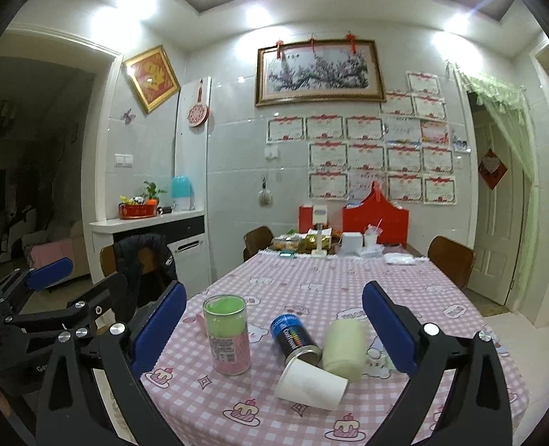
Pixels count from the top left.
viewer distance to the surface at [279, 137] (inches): 59.4
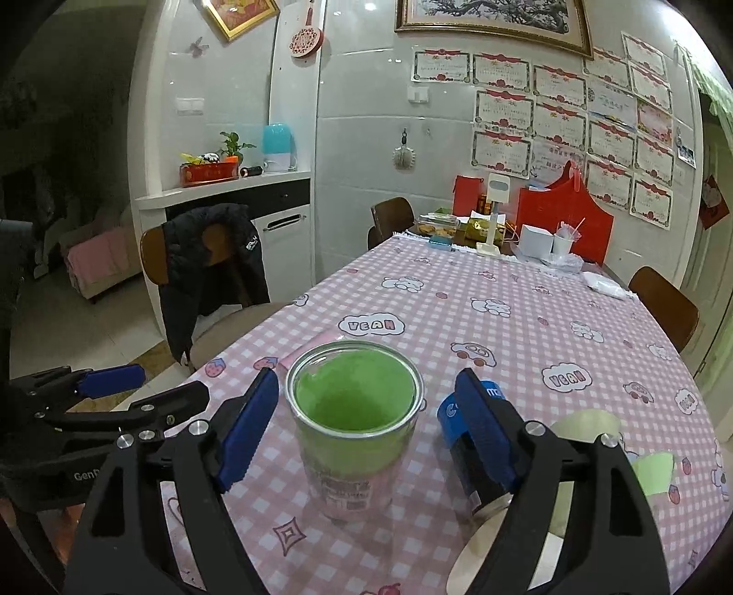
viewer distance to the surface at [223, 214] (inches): 34.1
